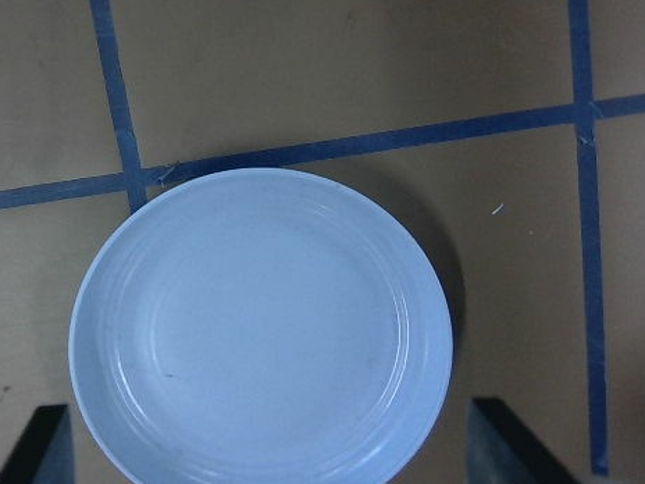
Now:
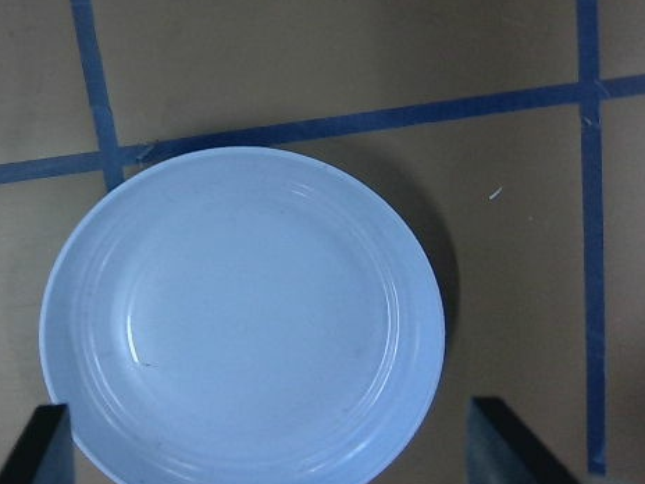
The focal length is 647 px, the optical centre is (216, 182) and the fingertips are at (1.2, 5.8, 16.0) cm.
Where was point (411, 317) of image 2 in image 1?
[420, 327]
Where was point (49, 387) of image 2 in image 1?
[78, 398]
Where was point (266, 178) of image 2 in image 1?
[280, 198]
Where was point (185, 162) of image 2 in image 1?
[204, 183]
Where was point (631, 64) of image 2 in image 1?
[623, 86]
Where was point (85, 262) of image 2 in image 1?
[110, 279]
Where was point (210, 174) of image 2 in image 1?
[228, 194]
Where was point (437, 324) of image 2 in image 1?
[445, 334]
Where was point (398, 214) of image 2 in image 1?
[406, 230]
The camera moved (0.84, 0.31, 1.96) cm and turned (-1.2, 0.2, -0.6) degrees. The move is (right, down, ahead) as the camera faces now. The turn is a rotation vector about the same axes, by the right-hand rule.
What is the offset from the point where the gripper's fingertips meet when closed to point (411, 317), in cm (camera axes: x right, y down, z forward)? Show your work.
Same point in image 1: (420, 327)
Lens distortion: small
Without the rotation = (420, 327) rotated by (1.2, -0.2, 0.6) degrees = (415, 315)
Parallax in x = 415 − 411 = 4 px, too small to triangulate
Depth ≈ 32.8 cm
Right of the camera = (x − centre x) × depth / focal length = (411 − 216) × 32.8 / 647 = 9.9 cm
Down from the camera = (y − centre y) × depth / focal length = (317 − 182) × 32.8 / 647 = 6.8 cm
Offset = (right, down, depth) − fingertips = (9.9, 6.8, 32.8) − (1.2, 5.8, 16.0) = (8.7, 1.0, 16.8) cm
Would the fingertips close on that exact spot? no
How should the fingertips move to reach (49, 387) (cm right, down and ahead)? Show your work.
Same point in image 1: (78, 398)
Lens distortion: small
Without the rotation = (78, 398) rotated by (1.2, -0.2, 0.6) degrees = (74, 382)
Parallax in x = 74 − 49 = 25 px
Pixels from centre = 74 − 216 = -142 px
Depth = (focal length × move right − pixels from centre × move ahead) / parallax = (647 × 0.84 − (-142) × 1.96) / 25 = (543.48 − (-278.32)) / 25 = 821.8 / 25 = 32.9 cm
Right of the camera = (x − centre x) × depth / focal length = (49 − 216) × 32.9 / 647 = -8.5 cm
Down from the camera = (y − centre y) × depth / focal length = (387 − 182) × 32.9 / 647 = 10.4 cm
Offset = (right, down, depth) − fingertips = (-8.5, 10.4, 32.9) − (1.2, 5.8, 16.0) = (-9.7, 4.6, 16.9) cm
Would the fingertips close on that exact spot? no
